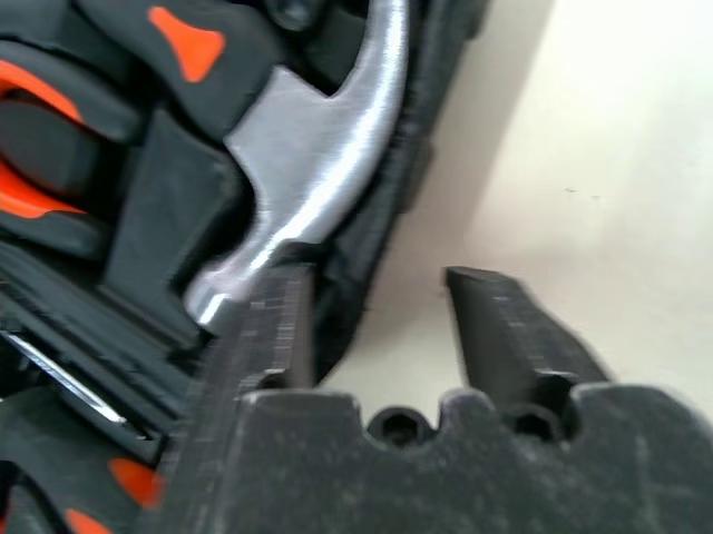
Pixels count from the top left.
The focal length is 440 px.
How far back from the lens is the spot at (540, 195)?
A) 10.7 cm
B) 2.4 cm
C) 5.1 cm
A) 10.7 cm
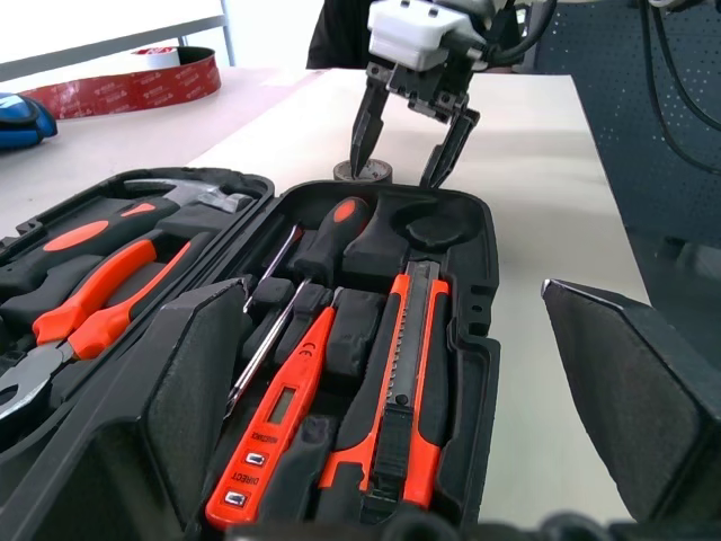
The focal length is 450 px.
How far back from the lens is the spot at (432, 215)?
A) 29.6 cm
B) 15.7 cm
A) 29.6 cm
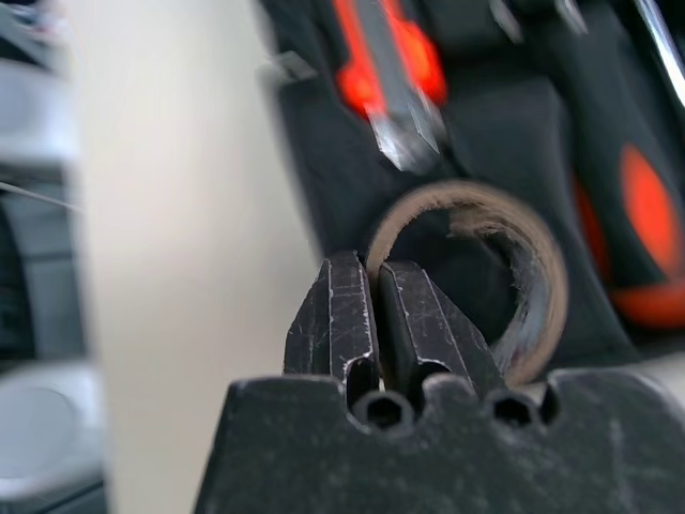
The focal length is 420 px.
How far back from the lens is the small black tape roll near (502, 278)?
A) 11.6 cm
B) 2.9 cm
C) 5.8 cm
A) 11.6 cm
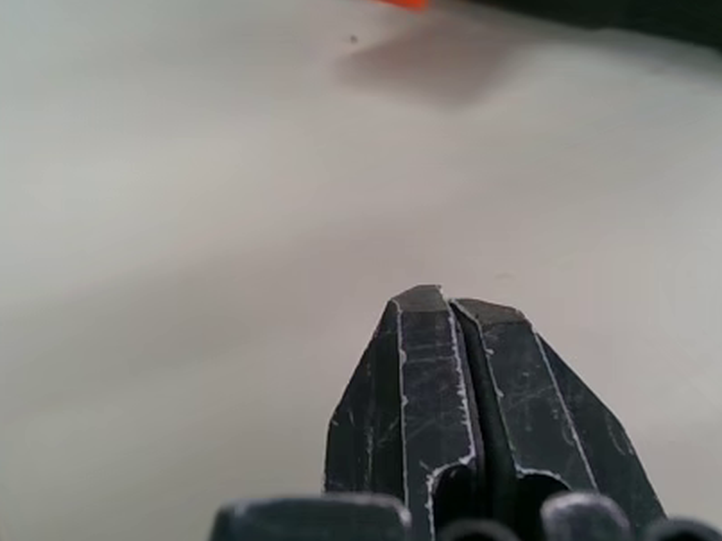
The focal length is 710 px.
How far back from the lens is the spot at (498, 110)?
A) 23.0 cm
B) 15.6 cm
B) 15.6 cm
